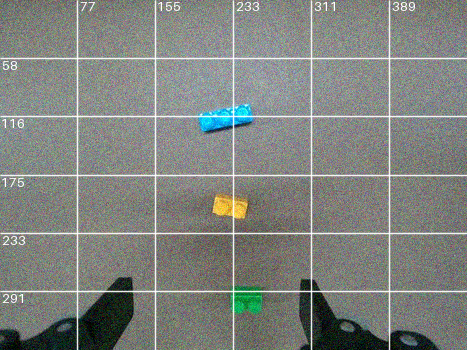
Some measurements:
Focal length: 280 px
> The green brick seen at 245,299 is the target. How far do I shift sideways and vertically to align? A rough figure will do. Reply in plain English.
Just 3 centimetres to the right and 21 centimetres down.
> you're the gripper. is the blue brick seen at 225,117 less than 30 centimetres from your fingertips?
no
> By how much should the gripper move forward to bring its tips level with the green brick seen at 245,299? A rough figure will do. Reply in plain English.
Roughly 38 centimetres ahead of the tips.
